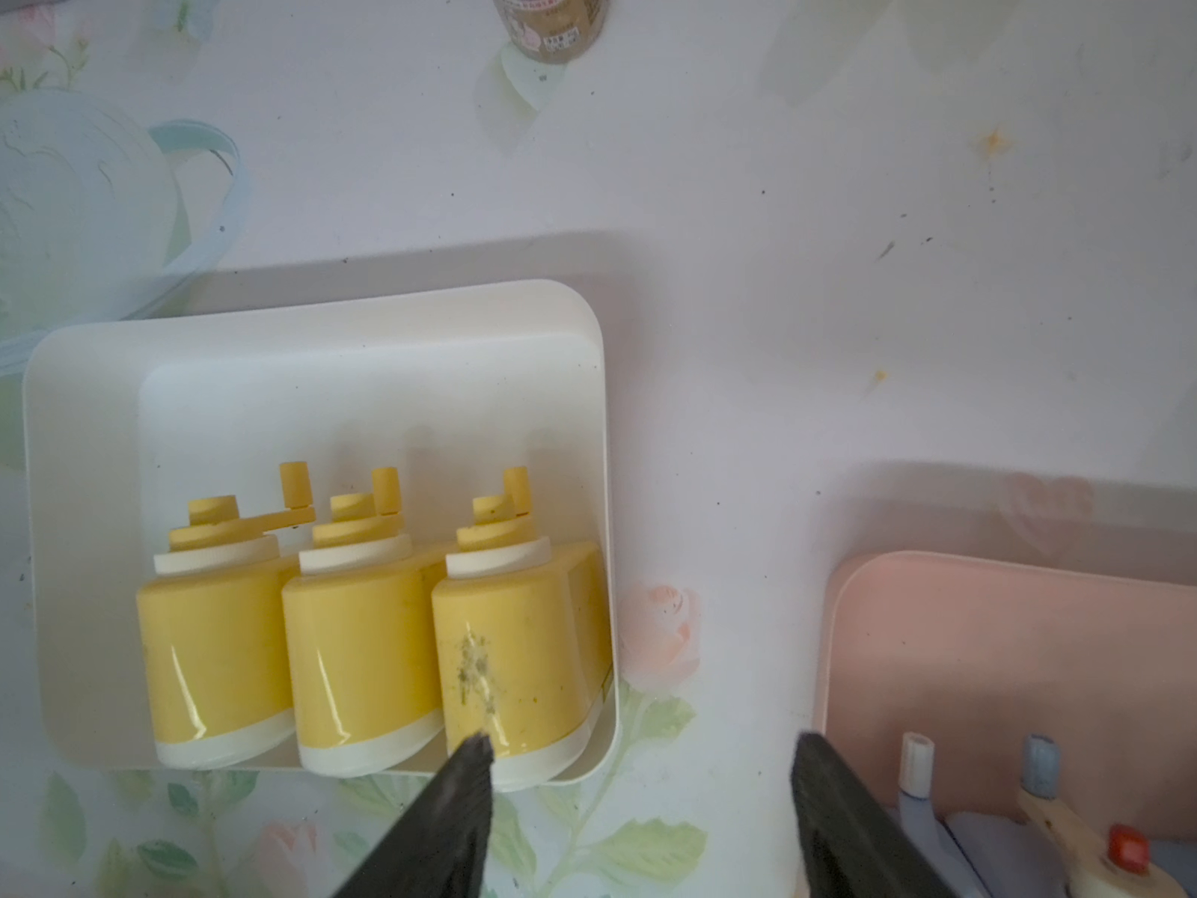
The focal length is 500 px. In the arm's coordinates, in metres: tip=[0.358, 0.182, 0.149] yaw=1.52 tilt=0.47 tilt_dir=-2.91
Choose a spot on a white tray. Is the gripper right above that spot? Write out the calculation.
White tray: pixel (453, 385)
Spot straight below the gripper: (687, 581)
Gap right in the picture ≈ -0.114 m
Gap up in the picture ≈ 0.085 m
Picture right, in the arm's axes = (cos(yaw), sin(yaw)) = (cos(1.52), sin(1.52)) = (0.051, 0.999)
Picture up, in the arm's axes = (-sin(yaw), cos(yaw)) = (-0.999, 0.051)
Move = gap right * picture right + gap up * picture up = -0.114 * (0.051, 0.999) + 0.085 * (-0.999, 0.051) = (-0.091, -0.110) m
Target = tip + move = (0.358, 0.182) + (-0.091, -0.110) = (0.267, 0.072) m
Distance to move = sqrt((-0.091)^2 + (-0.110)^2) = 0.143 m
Lined up (within 0.02 m)? 0.143 >= 0.02, so no
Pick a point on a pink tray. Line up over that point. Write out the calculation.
Pink tray: pixel (1181, 684)
Spot straight below the gripper: (687, 581)
Gap right in the picture ≈ 0.203 m
Gap up in the picture ≈ -0.032 m
Picture right, in the arm's axes = (cos(yaw), sin(yaw)) = (cos(1.52), sin(1.52)) = (0.051, 0.999)
Picture up, in the arm's axes = (-sin(yaw), cos(yaw)) = (-0.999, 0.051)
Move = gap right * picture right + gap up * picture up = 0.203 * (0.051, 0.999) + (-0.032) * (-0.999, 0.051) = (0.042, 0.201) m
Target = tip + move = (0.358, 0.182) + (0.042, 0.201) = (0.400, 0.383) m
Distance to move = sqrt(0.042^2 + 0.201^2) = 0.205 m
Lined up before the move (within 0.02 m)? 0.205 >= 0.02, so no
